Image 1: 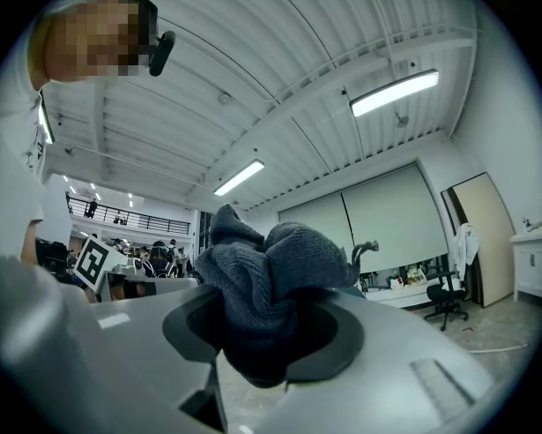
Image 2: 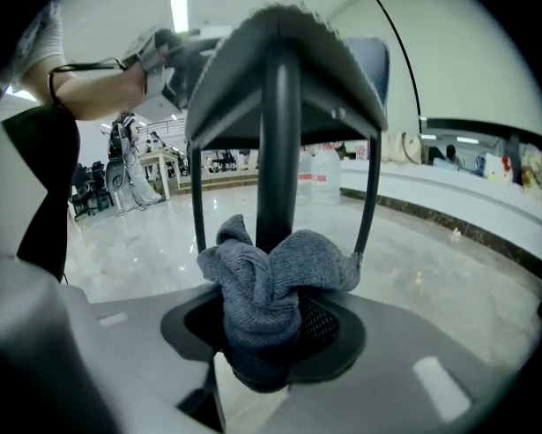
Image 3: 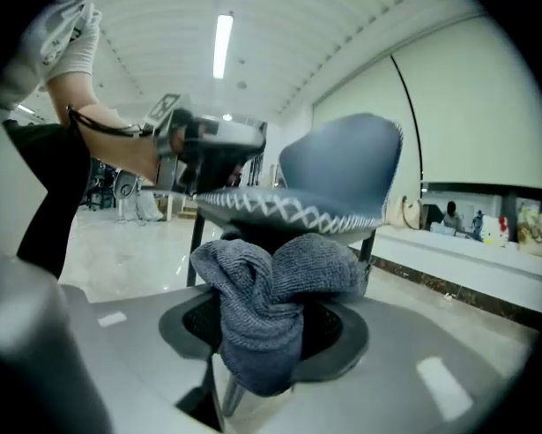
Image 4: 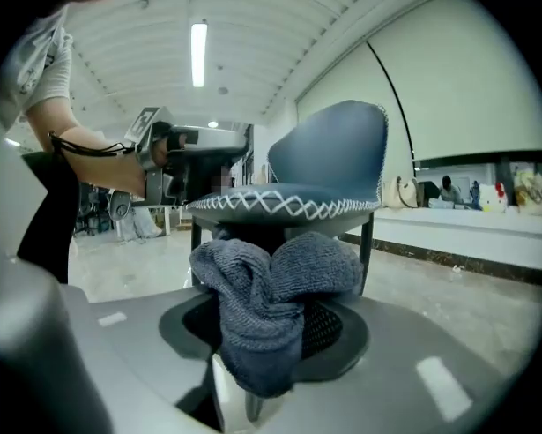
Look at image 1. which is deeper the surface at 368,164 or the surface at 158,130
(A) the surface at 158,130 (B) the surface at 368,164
(B) the surface at 368,164
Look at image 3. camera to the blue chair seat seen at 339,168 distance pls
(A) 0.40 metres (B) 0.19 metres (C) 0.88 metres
(A) 0.40 metres
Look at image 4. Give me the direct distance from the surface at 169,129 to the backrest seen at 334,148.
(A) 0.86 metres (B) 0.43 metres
(B) 0.43 metres
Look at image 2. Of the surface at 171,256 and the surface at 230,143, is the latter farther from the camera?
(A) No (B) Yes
(A) No
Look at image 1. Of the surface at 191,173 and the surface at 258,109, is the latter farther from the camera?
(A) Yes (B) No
(B) No
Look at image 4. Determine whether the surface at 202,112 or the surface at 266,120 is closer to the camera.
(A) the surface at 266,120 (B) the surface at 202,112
(B) the surface at 202,112
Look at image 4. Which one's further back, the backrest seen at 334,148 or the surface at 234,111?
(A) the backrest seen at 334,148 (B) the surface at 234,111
(B) the surface at 234,111
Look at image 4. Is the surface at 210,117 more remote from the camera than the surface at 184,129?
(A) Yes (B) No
(A) Yes
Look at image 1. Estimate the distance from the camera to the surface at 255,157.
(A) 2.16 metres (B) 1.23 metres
(A) 2.16 metres
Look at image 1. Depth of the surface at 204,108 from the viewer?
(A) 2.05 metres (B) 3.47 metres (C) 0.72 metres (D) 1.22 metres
(D) 1.22 metres
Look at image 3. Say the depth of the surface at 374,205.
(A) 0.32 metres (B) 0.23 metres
(A) 0.32 metres
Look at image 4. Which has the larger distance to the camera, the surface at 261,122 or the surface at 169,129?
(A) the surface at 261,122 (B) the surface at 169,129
(A) the surface at 261,122
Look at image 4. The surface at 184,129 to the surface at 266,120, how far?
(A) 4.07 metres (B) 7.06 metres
(A) 4.07 metres
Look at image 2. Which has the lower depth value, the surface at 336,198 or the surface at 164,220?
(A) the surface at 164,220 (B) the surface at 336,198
(A) the surface at 164,220
